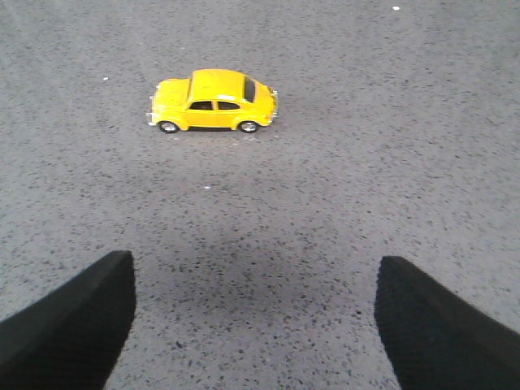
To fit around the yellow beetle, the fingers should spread 5 cm.
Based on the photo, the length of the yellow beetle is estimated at 11 cm.
